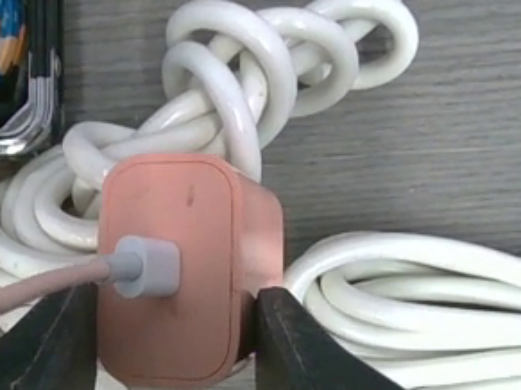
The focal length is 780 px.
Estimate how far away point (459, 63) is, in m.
0.227
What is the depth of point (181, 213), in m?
0.140
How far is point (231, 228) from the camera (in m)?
0.137
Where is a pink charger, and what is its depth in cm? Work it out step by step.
Position in the image: (174, 340)
Opposite edges: (188, 387), (192, 155)
Size in the image = √((192 − 188)² + (387 − 155)²) = 232 px
True size ≈ 4.1 cm
Depth = focal length × true size ÷ size in the image = 780 × 4.1 ÷ 232 = 13.8 cm
